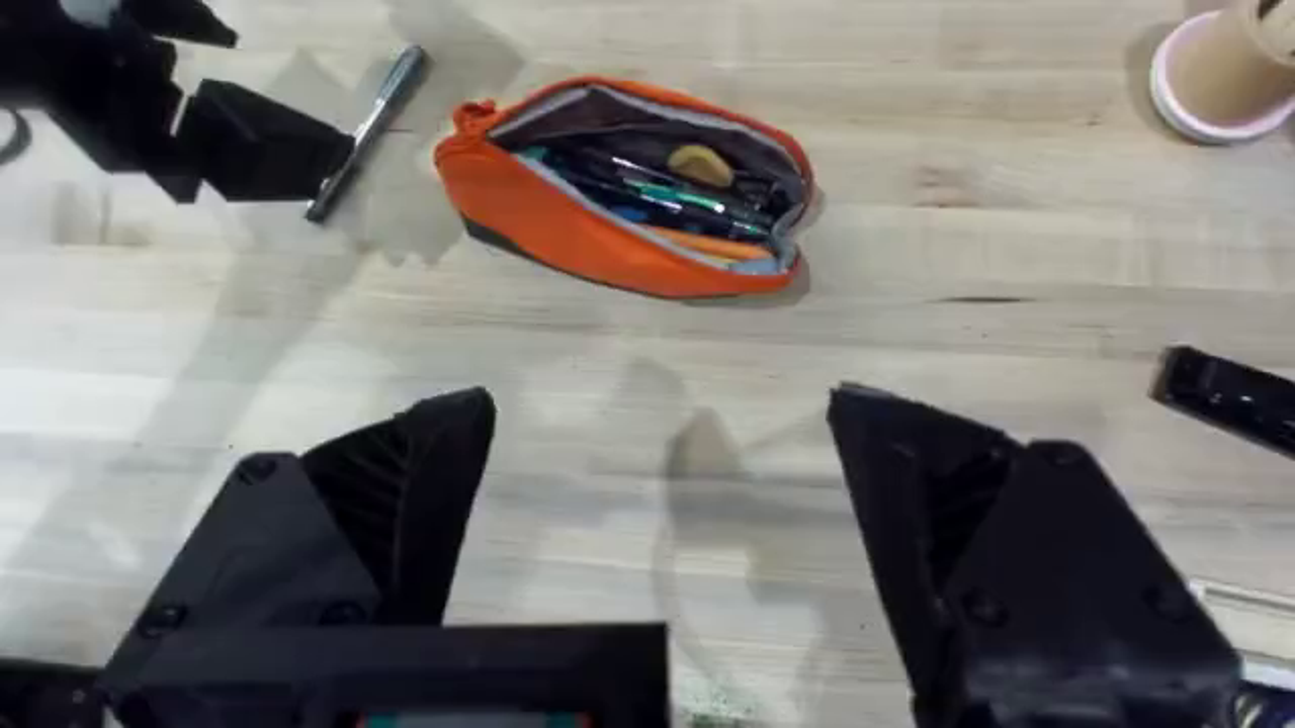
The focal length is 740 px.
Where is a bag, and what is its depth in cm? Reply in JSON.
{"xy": [551, 219], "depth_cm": 42.9}
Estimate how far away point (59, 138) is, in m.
0.546
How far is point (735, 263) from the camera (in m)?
0.435
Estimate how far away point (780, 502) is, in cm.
45.4
